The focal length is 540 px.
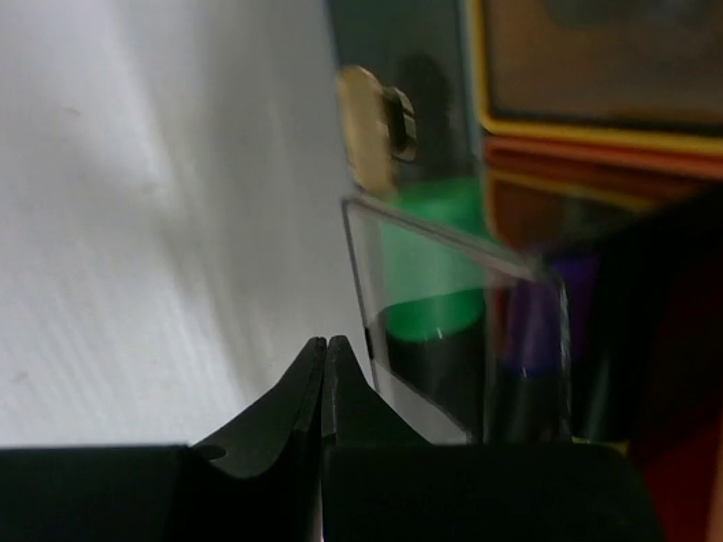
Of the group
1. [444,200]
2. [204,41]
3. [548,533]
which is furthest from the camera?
[204,41]

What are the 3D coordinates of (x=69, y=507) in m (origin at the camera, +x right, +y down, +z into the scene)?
(-0.017, 0.014, 0.031)

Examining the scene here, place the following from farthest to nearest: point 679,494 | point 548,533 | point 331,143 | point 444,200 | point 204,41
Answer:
1. point 331,143
2. point 204,41
3. point 444,200
4. point 679,494
5. point 548,533

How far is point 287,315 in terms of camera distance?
0.23 meters

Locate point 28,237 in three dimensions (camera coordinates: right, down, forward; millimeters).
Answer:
(-109, -11, 173)

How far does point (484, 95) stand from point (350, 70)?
0.05 meters

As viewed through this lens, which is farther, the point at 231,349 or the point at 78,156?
the point at 231,349

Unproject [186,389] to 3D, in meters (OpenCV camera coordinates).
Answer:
(-0.071, 0.048, 0.215)

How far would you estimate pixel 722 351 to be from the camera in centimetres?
10.4

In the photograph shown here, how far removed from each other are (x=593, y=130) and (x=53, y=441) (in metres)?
0.20

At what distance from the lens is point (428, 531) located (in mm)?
30

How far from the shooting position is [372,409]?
9.1 centimetres

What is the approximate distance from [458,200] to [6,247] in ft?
0.47

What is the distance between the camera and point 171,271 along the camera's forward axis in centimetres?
19.9

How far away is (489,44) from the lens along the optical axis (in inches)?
5.14

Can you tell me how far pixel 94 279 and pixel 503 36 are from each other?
15.2 centimetres

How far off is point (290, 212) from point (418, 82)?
7.7cm

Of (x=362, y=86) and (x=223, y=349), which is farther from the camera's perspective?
(x=223, y=349)

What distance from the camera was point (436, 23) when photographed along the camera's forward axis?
0.14m

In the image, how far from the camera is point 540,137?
12.6cm

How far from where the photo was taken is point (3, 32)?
6.09 inches

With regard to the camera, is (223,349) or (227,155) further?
(223,349)

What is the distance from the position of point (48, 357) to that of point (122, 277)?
0.125 ft
